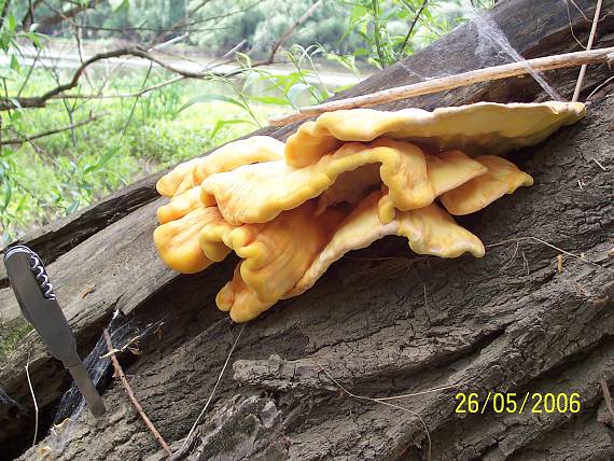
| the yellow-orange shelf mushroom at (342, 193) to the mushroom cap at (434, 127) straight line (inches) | 5 |
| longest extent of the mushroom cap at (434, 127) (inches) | 9 |
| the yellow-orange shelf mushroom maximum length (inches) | 15 |
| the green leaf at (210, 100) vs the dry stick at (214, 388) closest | dry stick |
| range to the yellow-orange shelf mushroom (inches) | 29 |
